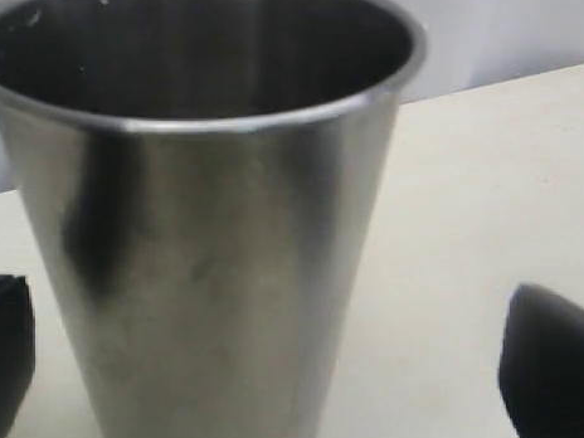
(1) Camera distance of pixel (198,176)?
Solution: 0.098 m
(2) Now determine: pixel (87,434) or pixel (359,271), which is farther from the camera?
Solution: Pixel (359,271)
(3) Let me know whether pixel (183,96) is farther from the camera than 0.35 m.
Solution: No
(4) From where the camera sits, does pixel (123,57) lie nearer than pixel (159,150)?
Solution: No
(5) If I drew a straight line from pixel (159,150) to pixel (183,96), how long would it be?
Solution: 0.080 m
